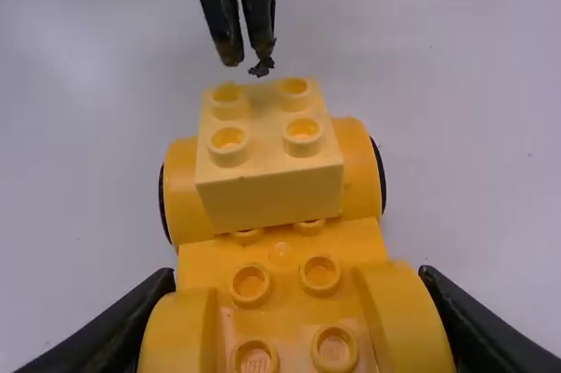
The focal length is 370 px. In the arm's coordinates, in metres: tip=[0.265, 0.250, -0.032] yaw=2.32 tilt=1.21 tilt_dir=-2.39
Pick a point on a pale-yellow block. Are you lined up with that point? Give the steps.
Pale-yellow block: pixel (270, 163)
Spot straight below the gripper: (298, 288)
Error right in the image: about -0.006 m
Error up in the image: about 0.016 m
Image right, in the arm's axes = (cos(yaw), sin(yaw)) = (cos(2.32), sin(2.32)) = (-0.681, 0.732)
Image up, in the arm's axes = (-sin(yaw), cos(yaw)) = (-0.732, -0.681)
Move = error right * image right + error up * image up = -0.006 * (-0.681, 0.732) + 0.016 * (-0.732, -0.681) = (-0.008, -0.015) m
Goal = tip + move = (0.265, 0.250) + (-0.008, -0.015) = (0.257, 0.235) m
Distance to move = sqrt((-0.008)^2 + (-0.015)^2) = 0.017 m
Lined up (within 0.02 m)? 0.017 < 0.02, so yes
